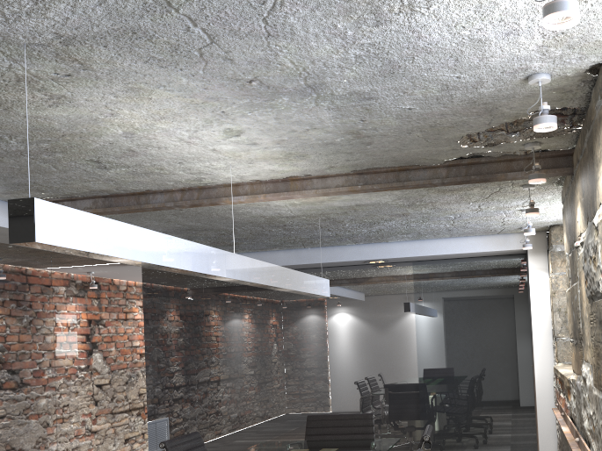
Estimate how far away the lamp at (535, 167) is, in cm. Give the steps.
Opposite edges: (533, 141), (537, 184)
Actual span: about 18.8 cm
Apparent span = sqrt((537 - 533)^2 + (184 - 141)^2) = 43 px
Focal length: about 780 px
Distance from the camera = focal length * actual span / apparent span = 780 * 18.8 / 43 = 341.0 cm
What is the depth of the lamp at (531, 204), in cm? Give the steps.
Opposite edges: (528, 182), (531, 215)
Actual span: about 18.8 cm
Apparent span = sqrt((531 - 528)^2 + (215 - 182)^2) = 33 px
Distance from the camera = focal length * actual span / apparent span = 780 * 18.8 / 33 = 444.4 cm
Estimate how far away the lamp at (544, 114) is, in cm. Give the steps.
Opposite edges: (539, 72), (546, 132)
Actual span: about 19.2 cm
Apparent span = sqrt((546 - 539)^2 + (132 - 72)^2) = 60 px
Distance from the camera = focal length * actual span / apparent span = 780 * 19.2 / 60 = 249.6 cm
